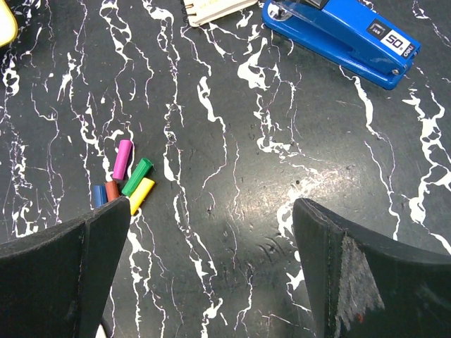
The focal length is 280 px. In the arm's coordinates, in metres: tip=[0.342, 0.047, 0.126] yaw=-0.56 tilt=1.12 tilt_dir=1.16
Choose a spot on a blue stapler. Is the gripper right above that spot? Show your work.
Blue stapler: pixel (340, 29)
Going straight down, the gripper lands at: (247, 215)
Error right in the image ~ 0.088 m
Error up in the image ~ 0.148 m
Image right, in the arm's axes = (cos(yaw), sin(yaw)) = (cos(-0.56), sin(-0.56)) = (0.847, -0.531)
Image up, in the arm's axes = (-sin(yaw), cos(yaw)) = (0.531, 0.847)
Move = error right * image right + error up * image up = 0.088 * (0.847, -0.531) + 0.148 * (0.531, 0.847) = (0.153, 0.079) m
New position = tip + move = (0.342, 0.047) + (0.153, 0.079) = (0.495, 0.126) m
Length of the move = sqrt(0.153**2 + 0.079**2) = 0.172 m
Lined up (within 0.02 m)? 0.172 >= 0.02, so no
